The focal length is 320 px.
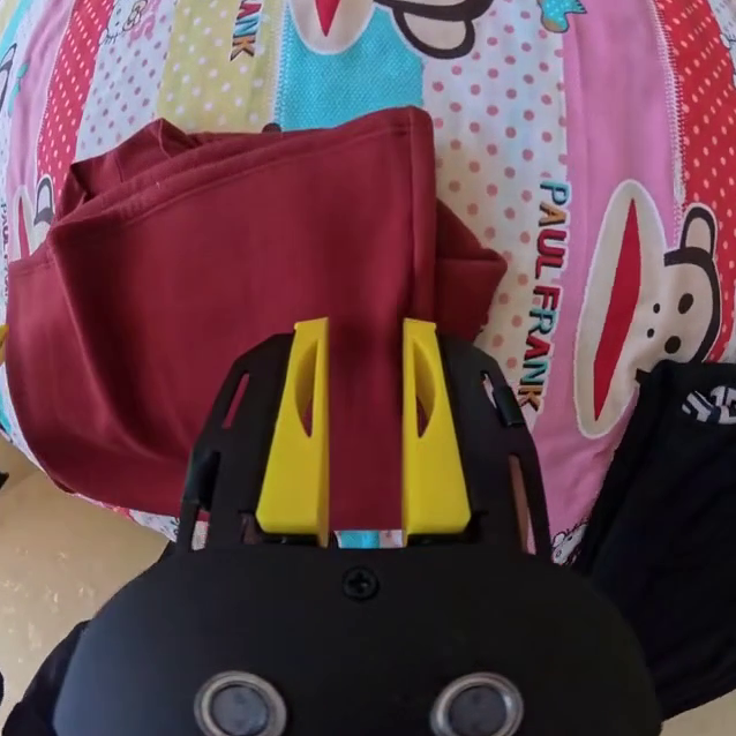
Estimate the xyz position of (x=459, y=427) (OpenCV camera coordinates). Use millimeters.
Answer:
(23, 15, 80)

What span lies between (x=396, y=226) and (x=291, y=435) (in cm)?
12.9

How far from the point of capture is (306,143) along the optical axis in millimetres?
158

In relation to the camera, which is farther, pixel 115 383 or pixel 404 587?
pixel 115 383

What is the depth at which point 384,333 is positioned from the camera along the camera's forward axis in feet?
0.575

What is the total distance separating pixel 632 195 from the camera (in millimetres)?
159

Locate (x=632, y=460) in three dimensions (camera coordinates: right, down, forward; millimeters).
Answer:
(230, 87, 222)

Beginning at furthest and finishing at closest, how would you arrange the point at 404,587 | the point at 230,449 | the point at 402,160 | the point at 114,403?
the point at 114,403, the point at 402,160, the point at 230,449, the point at 404,587

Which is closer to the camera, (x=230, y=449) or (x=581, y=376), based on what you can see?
(x=230, y=449)

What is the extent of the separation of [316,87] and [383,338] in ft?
0.574

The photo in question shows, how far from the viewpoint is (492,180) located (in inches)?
6.98

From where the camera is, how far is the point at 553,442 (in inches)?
8.94

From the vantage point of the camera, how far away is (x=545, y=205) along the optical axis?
178 millimetres

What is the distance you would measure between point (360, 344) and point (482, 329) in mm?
87

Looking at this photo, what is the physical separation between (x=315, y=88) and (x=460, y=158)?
0.360ft

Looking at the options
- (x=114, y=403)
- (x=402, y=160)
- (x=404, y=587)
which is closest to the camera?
(x=404, y=587)

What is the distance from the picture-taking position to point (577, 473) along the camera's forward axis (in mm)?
237

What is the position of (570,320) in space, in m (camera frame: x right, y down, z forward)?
(0.143, -0.031, 0.199)

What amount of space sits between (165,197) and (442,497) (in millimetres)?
229

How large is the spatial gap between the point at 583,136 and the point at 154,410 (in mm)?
377

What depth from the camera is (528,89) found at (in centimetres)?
14.8

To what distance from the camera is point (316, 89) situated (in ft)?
0.529
